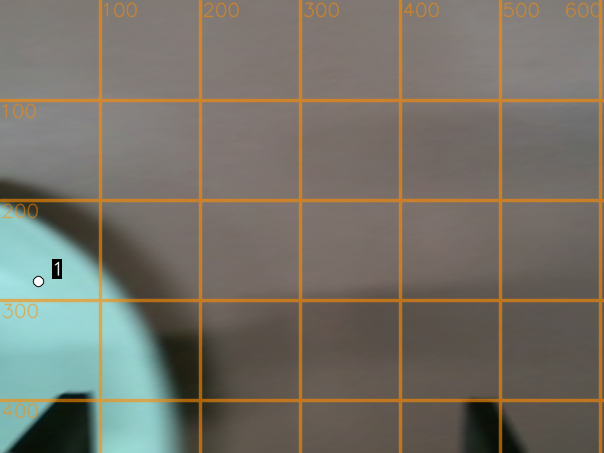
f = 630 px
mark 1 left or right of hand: Left
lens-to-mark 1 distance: 0.244 m
